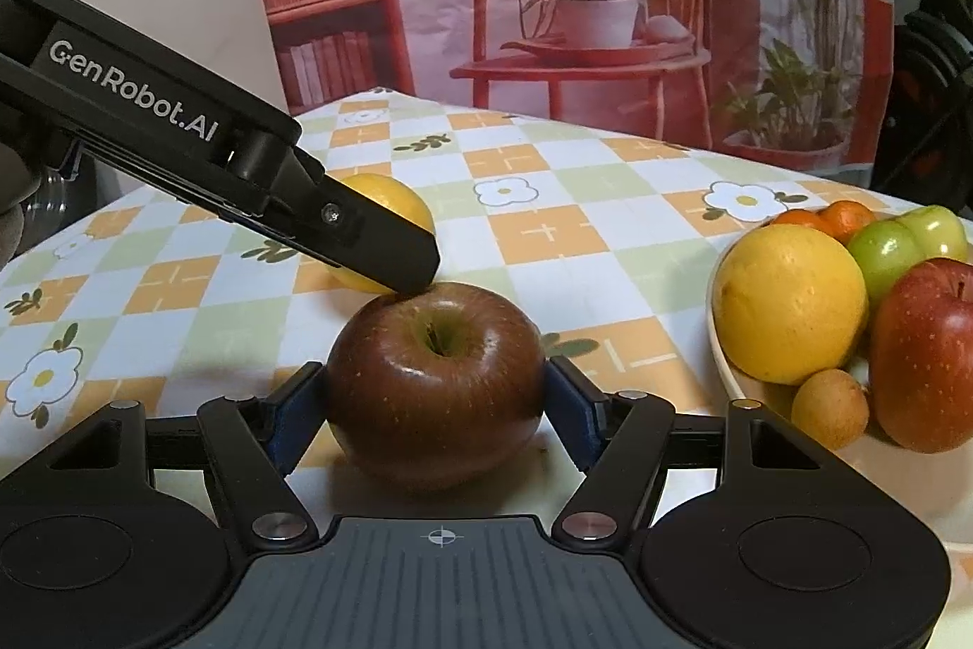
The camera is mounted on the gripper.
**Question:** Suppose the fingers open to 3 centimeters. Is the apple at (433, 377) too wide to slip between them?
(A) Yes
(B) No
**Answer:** A

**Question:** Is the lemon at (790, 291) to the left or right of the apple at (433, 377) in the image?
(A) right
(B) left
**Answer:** A

